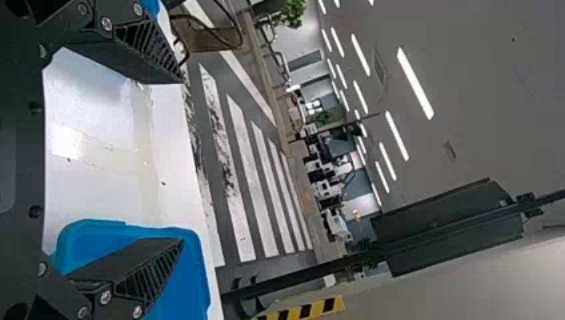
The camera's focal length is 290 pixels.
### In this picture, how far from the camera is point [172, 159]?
0.64 m

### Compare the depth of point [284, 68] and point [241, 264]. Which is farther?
point [284, 68]

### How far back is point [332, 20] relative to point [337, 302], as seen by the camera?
4.82 m

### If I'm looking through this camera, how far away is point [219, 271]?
2.19 m

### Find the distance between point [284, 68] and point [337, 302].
6.50 m

